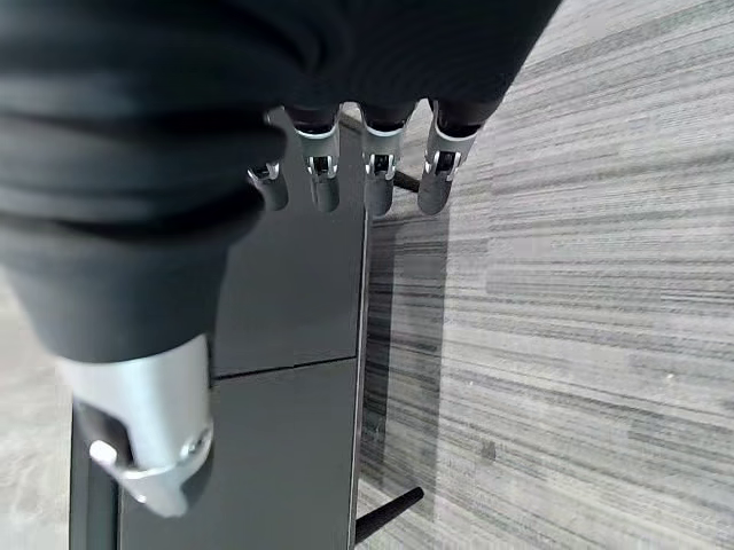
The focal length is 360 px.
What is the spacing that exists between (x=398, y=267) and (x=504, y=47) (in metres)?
0.793

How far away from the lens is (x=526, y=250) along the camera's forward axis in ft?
2.098

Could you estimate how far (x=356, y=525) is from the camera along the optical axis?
0.635 meters

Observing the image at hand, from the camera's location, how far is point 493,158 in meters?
0.687

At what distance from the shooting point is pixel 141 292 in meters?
0.066

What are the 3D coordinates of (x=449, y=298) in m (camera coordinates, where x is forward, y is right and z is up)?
(0.750, 0.207, -0.016)

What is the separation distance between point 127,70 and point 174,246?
1.11 inches

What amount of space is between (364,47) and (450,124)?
0.168 feet

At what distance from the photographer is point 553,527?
60.2 cm

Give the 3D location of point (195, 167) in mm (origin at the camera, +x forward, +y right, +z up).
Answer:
(61, -26, 21)

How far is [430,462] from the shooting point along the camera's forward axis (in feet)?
2.563

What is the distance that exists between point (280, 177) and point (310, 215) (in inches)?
15.53

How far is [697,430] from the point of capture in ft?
1.550

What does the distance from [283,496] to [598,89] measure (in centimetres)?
78.3

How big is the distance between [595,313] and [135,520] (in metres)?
0.676

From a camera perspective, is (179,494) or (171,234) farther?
(179,494)

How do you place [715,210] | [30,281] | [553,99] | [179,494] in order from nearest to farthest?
[30,281] < [179,494] < [715,210] < [553,99]

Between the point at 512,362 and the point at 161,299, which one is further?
the point at 512,362

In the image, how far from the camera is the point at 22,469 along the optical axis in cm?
33.2

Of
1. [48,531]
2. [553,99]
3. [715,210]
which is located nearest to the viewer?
[48,531]

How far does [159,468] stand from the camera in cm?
8.0

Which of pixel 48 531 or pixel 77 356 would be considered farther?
pixel 48 531

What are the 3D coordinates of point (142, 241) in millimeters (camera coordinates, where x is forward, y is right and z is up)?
(62, -35, 8)
